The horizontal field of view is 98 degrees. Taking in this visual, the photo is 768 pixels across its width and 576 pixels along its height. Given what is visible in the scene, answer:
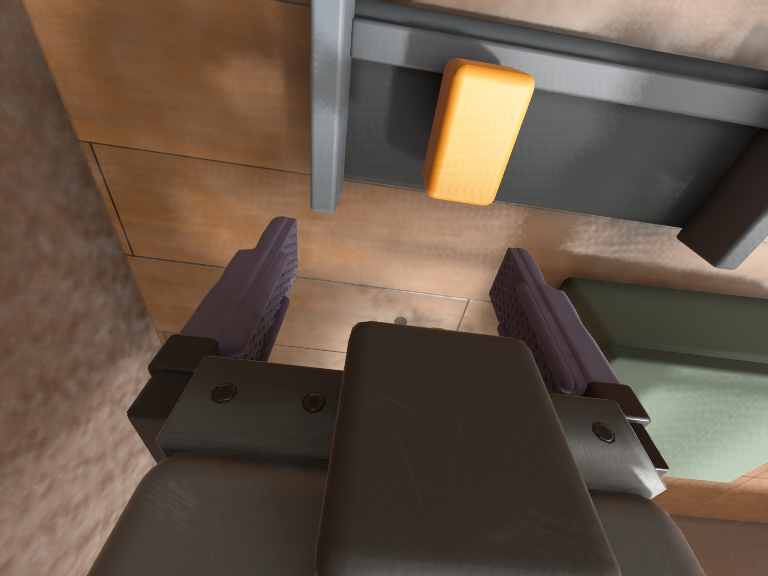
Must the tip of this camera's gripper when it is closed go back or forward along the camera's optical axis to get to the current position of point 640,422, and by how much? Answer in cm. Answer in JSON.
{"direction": "back", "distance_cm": 7.2}

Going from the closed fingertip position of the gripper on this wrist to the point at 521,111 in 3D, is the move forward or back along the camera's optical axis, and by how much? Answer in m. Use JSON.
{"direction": "forward", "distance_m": 0.062}

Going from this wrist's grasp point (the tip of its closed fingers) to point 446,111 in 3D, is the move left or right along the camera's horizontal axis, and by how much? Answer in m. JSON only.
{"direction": "right", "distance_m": 0.035}

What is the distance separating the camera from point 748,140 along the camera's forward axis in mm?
298

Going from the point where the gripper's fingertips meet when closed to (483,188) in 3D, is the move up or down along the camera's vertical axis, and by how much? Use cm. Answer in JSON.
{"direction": "up", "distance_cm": 6.1}

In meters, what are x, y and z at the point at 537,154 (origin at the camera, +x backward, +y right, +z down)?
(-0.311, 0.143, -0.124)

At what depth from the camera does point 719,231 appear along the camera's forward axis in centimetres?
31.4

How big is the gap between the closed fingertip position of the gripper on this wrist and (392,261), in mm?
266

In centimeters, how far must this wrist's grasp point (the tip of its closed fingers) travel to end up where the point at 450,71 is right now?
14.8

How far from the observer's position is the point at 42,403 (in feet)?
1.281

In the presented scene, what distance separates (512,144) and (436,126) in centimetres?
5.6

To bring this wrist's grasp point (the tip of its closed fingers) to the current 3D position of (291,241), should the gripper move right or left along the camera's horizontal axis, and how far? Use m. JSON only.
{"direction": "left", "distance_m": 0.047}

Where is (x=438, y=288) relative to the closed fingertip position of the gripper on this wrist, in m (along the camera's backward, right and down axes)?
(-0.290, 0.066, 0.015)

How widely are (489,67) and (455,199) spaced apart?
3.39 inches

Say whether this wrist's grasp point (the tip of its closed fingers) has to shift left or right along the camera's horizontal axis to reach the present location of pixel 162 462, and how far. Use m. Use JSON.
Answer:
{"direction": "left", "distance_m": 0.044}

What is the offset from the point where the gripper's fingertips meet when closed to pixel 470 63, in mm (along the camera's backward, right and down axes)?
(-53, 47, -127)

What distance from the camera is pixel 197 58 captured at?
11.67 inches

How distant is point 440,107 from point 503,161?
6.0cm

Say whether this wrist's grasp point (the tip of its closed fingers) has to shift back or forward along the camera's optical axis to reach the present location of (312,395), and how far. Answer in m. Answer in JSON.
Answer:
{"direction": "back", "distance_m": 0.090}

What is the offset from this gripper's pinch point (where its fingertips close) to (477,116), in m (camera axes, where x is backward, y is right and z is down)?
(-0.064, 0.055, -0.100)
